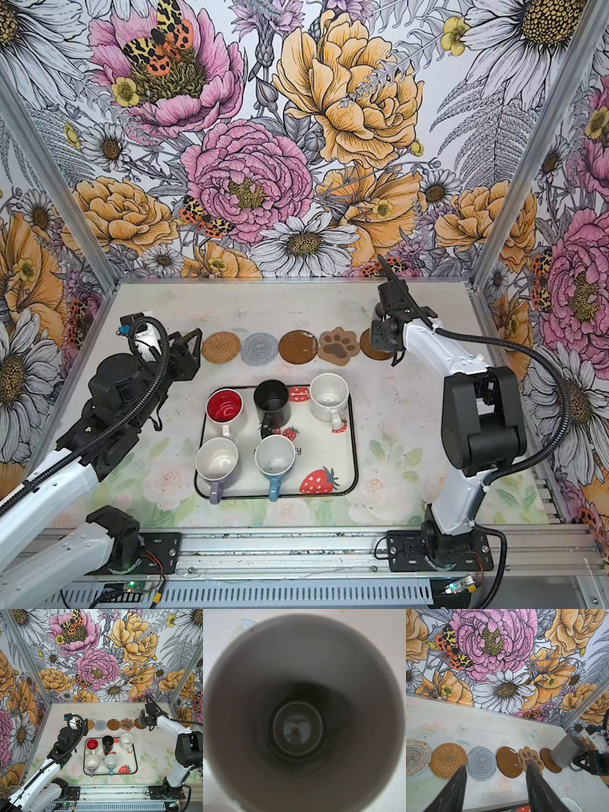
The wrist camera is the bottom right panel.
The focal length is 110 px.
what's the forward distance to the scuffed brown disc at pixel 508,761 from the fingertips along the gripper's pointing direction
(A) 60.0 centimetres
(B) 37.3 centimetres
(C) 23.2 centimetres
C
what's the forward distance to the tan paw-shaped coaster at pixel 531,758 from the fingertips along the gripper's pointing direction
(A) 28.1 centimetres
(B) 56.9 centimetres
A
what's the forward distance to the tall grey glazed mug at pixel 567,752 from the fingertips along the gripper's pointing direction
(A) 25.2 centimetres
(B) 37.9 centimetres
A
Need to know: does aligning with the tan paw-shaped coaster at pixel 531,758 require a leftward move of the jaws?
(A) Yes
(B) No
B
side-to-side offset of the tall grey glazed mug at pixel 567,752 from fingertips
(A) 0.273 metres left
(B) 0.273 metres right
B
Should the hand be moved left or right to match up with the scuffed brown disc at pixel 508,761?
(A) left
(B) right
B
